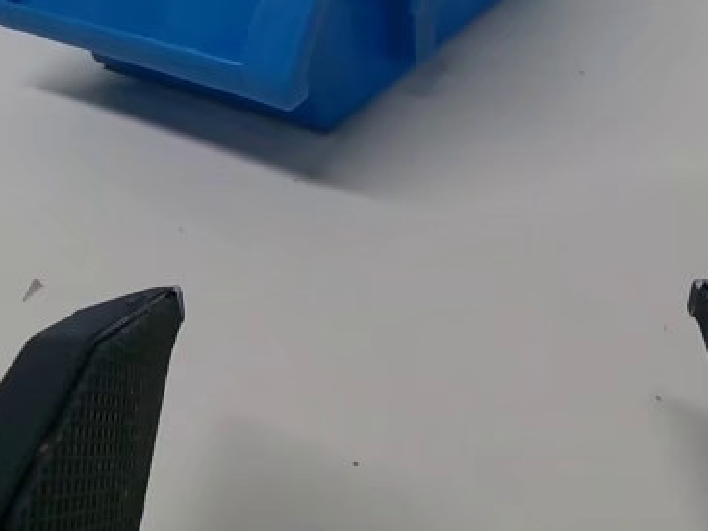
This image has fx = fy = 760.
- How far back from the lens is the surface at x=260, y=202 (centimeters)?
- about 18.2 cm
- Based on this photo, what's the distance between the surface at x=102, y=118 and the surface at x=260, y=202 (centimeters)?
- about 7.1 cm
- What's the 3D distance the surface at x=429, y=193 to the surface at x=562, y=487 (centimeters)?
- about 8.1 cm
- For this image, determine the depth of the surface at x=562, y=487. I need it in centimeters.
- about 11.5 cm
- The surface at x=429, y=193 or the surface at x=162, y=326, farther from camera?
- the surface at x=429, y=193
